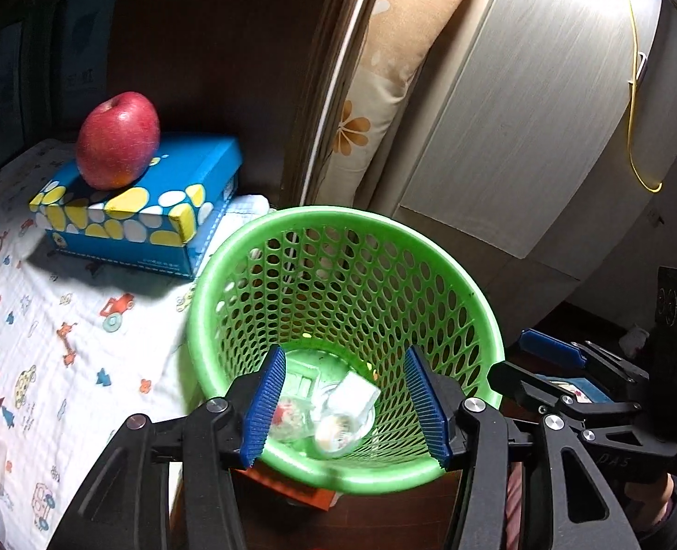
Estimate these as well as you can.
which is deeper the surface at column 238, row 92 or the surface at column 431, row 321 surface at column 431, row 321
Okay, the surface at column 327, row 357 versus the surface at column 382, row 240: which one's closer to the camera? surface at column 382, row 240
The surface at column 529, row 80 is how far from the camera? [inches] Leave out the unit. 13
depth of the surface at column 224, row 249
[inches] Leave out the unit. 9
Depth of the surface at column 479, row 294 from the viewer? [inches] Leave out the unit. 11
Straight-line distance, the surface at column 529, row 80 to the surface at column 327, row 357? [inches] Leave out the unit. 24
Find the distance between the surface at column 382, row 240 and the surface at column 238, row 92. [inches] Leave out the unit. 9
